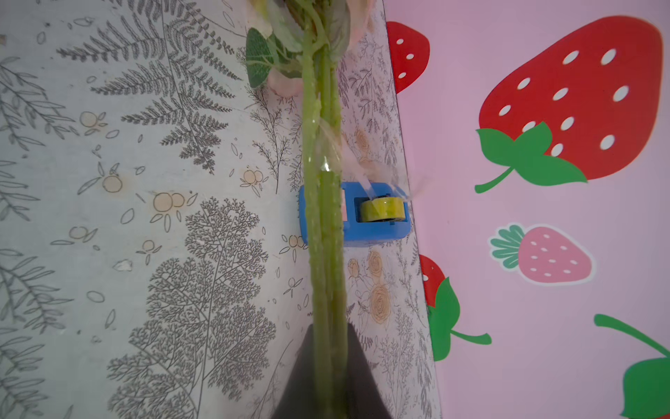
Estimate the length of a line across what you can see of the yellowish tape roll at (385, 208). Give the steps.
Physical span ≈ 4.2 cm
Edges: (360, 210), (404, 208)
Apparent span = √((404 - 360)² + (210 - 208)²) = 44 px
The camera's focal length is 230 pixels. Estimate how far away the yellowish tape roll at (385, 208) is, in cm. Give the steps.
Distance = focal length × physical span / apparent span = 230 × 4.2 / 44 = 22.0 cm
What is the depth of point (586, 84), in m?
0.280
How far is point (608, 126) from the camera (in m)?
0.265
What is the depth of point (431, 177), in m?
0.399
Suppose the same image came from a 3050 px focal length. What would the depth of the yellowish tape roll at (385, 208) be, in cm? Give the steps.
Distance = focal length × physical span / apparent span = 3050 × 4.2 / 44 = 291.1 cm
